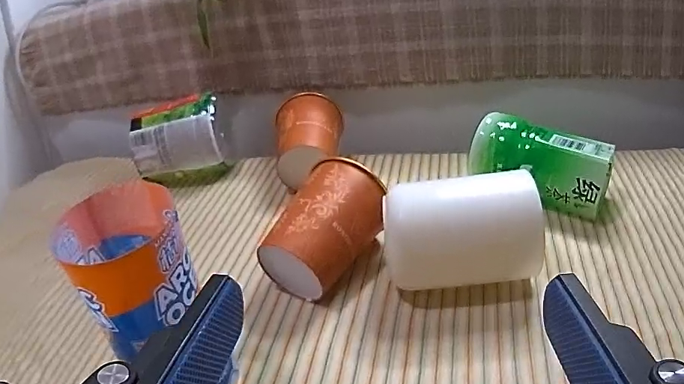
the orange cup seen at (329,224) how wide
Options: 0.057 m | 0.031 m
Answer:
0.057 m
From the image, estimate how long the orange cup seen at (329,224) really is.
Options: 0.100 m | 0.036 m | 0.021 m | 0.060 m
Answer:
0.100 m
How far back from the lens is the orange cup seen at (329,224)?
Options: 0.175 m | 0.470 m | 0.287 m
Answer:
0.287 m
